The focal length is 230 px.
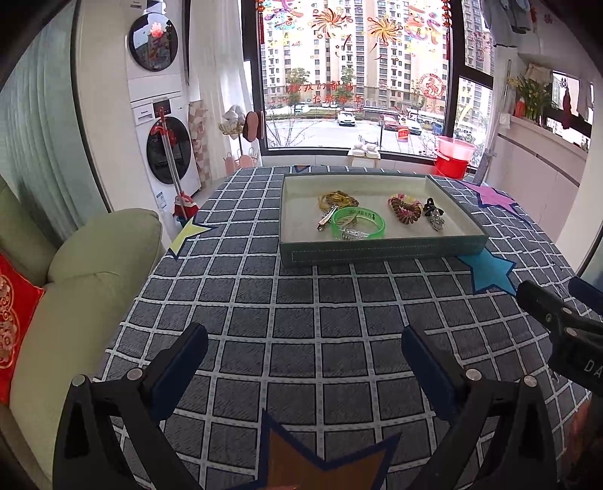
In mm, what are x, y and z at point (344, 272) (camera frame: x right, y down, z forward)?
(46, 16, 257)

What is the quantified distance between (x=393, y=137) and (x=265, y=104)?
1.197 meters

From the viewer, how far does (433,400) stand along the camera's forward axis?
0.064 meters

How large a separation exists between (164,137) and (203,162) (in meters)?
0.804

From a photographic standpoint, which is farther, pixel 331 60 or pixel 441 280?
pixel 331 60

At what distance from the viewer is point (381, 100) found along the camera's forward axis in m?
1.620

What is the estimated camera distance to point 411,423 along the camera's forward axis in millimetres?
129

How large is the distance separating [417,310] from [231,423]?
200mm

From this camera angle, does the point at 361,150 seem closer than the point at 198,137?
No

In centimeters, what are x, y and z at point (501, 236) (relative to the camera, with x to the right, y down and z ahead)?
(35.1, -3.7, 30.2)

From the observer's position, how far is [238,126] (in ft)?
5.116

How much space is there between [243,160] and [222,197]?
1.472m

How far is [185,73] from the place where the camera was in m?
1.374

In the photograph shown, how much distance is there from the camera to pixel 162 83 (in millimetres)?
1003

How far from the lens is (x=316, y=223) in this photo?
0.328 metres

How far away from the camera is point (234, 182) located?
468mm

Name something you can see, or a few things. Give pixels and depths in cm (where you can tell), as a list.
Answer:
- green sofa (94, 271)
- large window (354, 75)
- tray (381, 251): 25.7 cm
- metal clip (326, 219): 31.6 cm
- brown coil hair tie (405, 208)
- green bangle (359, 223)

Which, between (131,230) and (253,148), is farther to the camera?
(253,148)
